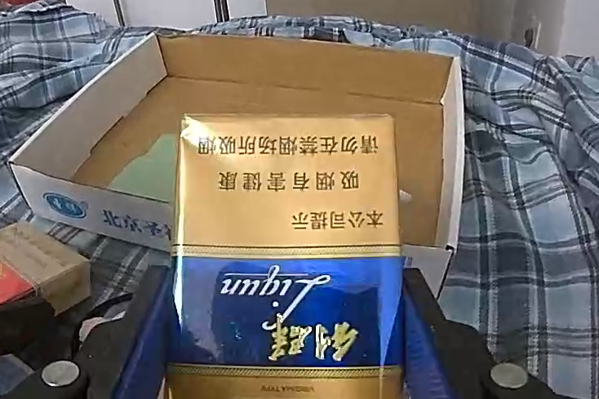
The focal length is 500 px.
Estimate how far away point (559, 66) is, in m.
0.32
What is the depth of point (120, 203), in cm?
24.1
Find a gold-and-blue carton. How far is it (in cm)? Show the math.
Position in the image: (289, 299)
Edges: (174, 298), (401, 299)
Apparent span = √((401 − 174)² + (299 − 298)²) = 227 px
Actual span ≈ 5.0 cm
Distance = focal length × actual span / apparent span = 500 × 5.0 / 227 = 11.0 cm
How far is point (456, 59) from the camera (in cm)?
32.9
